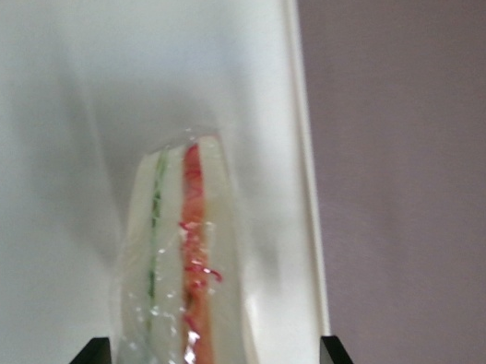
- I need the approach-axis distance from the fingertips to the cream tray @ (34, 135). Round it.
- Roughly 0.06m ahead of the tips.
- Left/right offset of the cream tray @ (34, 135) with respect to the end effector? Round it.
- From here, 0.11m left.
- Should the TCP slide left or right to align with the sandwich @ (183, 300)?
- Left, I think.
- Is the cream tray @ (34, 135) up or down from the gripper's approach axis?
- The gripper should go up.
